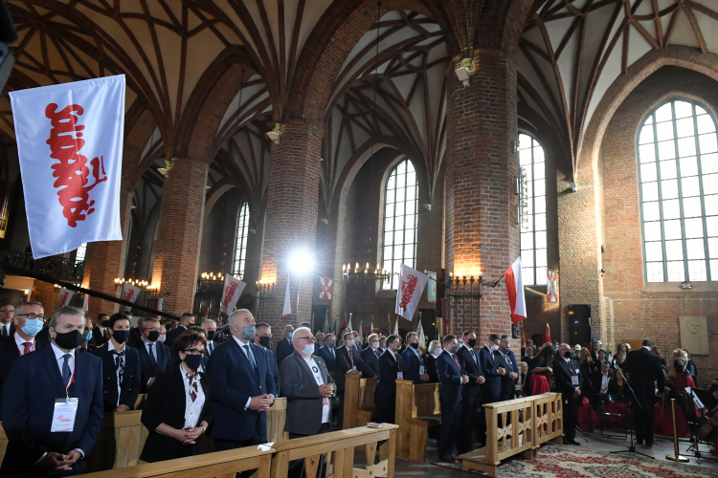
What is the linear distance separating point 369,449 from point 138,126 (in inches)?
689

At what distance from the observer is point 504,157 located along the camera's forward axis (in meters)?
8.16

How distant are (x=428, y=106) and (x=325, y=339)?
10.8 metres

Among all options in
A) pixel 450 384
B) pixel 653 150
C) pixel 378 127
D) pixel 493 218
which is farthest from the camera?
pixel 378 127

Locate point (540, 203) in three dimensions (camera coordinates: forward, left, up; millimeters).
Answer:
(16078, -6203, 1227)

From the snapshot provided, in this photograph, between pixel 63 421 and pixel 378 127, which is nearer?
pixel 63 421

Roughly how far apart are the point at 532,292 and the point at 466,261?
8230 mm

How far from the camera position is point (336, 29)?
1134 centimetres

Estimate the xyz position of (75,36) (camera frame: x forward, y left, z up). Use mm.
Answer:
(14898, 8993, 6415)

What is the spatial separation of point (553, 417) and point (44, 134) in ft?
23.0

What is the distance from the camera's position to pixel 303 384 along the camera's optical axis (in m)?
3.72

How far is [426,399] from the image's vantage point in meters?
6.57

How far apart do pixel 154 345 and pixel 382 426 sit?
8.69ft

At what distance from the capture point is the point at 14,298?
20391 mm

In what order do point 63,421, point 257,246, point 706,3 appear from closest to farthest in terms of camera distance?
point 63,421 < point 706,3 < point 257,246

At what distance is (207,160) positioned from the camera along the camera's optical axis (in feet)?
48.8

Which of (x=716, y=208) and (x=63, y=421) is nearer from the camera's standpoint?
(x=63, y=421)

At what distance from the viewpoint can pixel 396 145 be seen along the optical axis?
1861 centimetres

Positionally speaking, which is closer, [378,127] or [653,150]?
[653,150]

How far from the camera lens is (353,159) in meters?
19.8

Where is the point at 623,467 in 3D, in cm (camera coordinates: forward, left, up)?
(566, -319, -276)

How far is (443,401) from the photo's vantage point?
5.88m

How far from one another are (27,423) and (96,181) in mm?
1367
